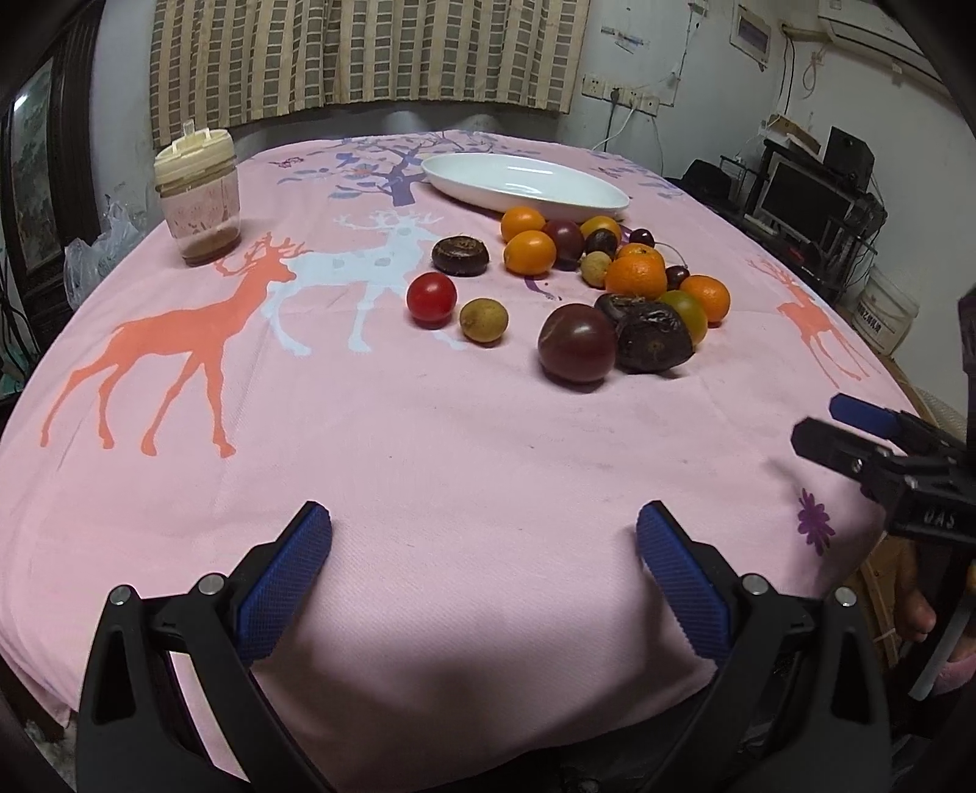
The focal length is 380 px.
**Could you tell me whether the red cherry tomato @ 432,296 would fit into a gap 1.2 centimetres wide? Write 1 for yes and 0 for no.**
0

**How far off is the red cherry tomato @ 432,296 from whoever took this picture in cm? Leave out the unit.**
20.1

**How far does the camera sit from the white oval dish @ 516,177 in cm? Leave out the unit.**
46.0

